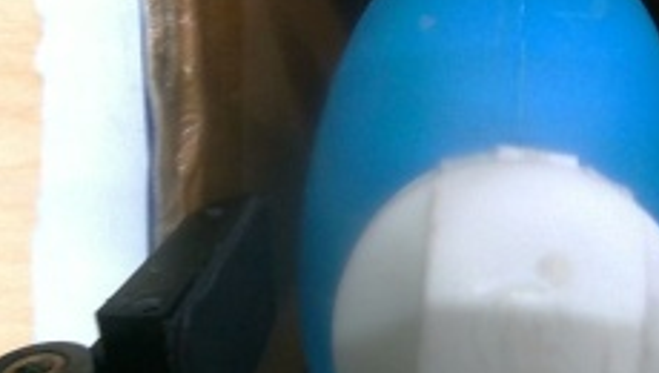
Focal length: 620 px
> If I'm looking through this camera, how far away is the spot at (256, 210)?
Looks like 8.6 cm.
> Estimate how far from the lens the spot at (32, 308) is.
Close to 28.1 cm.
> Depth-wise, which is further back, the spot at (405, 10) or the spot at (50, 58)?
The spot at (50, 58) is the more distant one.
> Tell me the distance from the camera to the spot at (534, 61).
Approximately 6.5 cm.
